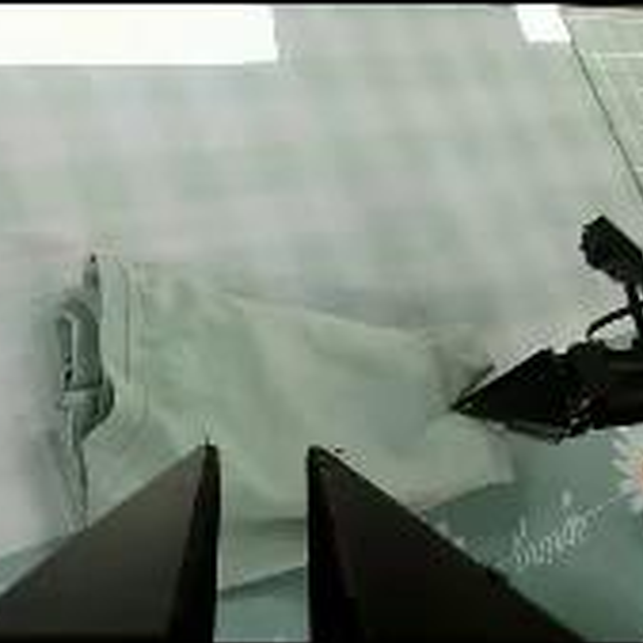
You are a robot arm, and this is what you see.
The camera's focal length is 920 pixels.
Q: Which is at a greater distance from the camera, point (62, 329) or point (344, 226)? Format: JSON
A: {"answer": "point (344, 226)"}
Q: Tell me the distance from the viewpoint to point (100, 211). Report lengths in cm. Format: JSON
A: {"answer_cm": 60.5}
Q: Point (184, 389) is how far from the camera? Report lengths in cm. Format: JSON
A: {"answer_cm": 59.2}
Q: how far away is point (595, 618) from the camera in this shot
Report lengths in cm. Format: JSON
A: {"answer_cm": 73.1}
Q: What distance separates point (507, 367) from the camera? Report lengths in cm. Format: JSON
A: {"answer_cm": 78.2}
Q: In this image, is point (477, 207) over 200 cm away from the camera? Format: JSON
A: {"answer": false}
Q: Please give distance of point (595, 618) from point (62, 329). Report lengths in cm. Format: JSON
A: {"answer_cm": 47.5}
